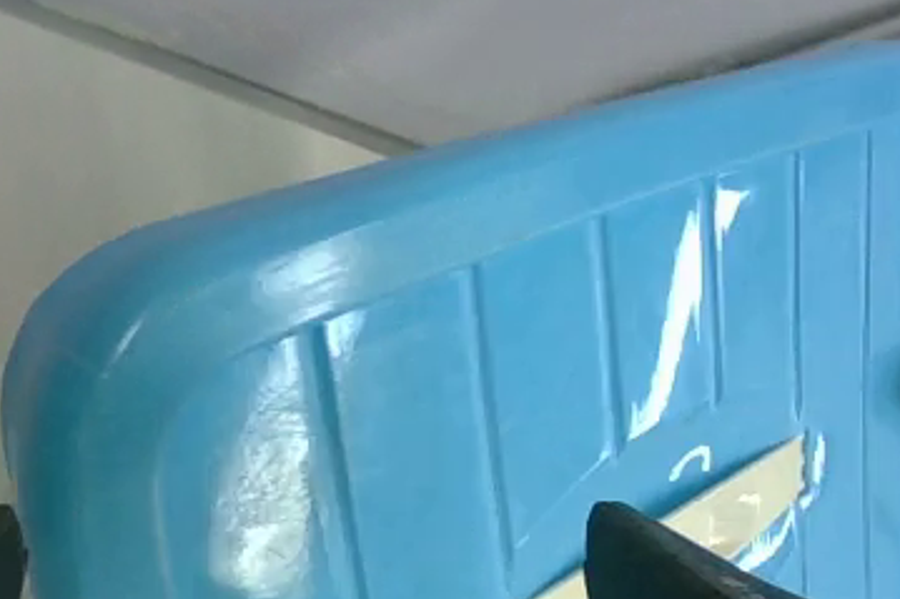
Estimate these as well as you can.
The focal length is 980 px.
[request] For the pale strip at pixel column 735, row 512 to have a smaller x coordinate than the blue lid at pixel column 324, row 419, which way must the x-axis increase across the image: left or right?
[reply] left
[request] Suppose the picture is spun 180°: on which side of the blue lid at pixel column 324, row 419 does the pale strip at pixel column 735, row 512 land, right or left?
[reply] left
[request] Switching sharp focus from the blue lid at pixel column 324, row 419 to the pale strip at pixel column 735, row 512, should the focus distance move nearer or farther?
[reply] farther
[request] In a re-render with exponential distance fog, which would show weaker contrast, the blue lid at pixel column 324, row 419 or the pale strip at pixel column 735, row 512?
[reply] the pale strip
